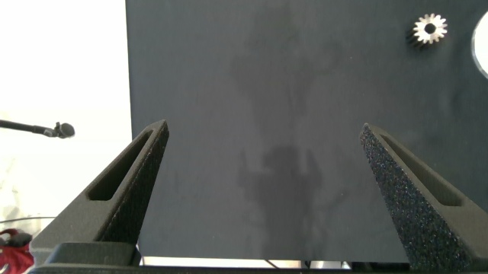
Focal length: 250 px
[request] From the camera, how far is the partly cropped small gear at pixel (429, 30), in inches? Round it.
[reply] 14
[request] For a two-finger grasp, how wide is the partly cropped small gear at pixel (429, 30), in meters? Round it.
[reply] 0.04
